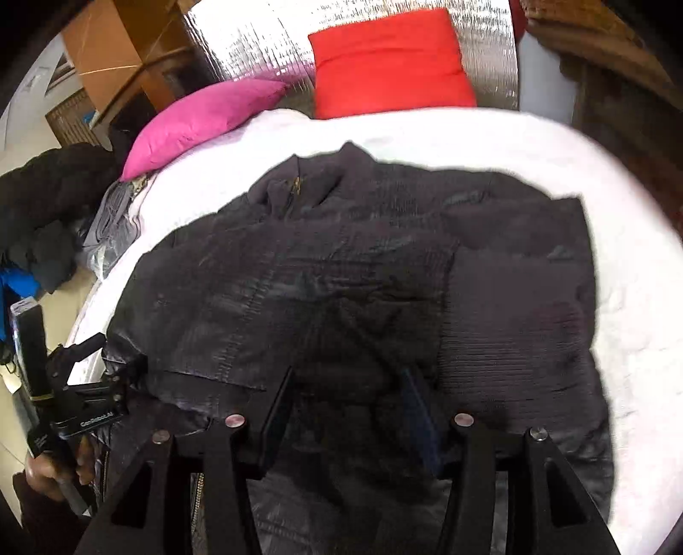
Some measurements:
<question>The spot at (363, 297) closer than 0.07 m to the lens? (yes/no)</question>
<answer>No</answer>
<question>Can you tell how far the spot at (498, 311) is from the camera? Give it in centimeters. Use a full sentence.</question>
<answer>The distance from the camera to the spot at (498, 311) is 11.4 cm.</answer>
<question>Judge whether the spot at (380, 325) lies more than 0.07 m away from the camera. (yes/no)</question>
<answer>Yes</answer>
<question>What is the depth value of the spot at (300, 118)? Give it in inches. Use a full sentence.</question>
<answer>The estimated depth of the spot at (300, 118) from the camera is 18.5 in.</answer>
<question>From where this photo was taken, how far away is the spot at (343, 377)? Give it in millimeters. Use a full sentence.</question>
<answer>The spot at (343, 377) lies at roughly 123 mm from the camera.</answer>
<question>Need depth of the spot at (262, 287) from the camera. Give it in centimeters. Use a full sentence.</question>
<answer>The spot at (262, 287) has a depth from the camera of 16.2 cm.</answer>
